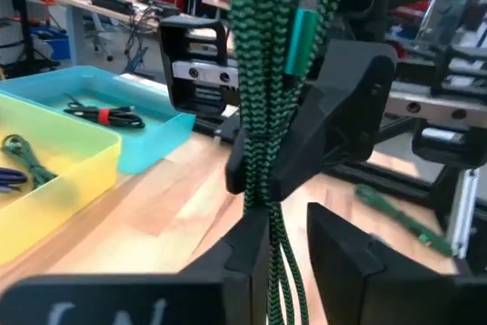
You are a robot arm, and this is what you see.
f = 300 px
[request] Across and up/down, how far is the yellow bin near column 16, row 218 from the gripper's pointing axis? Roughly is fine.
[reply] Left 25 cm and down 9 cm.
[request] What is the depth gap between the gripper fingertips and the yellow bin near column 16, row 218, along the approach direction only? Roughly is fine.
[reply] About 15 cm.
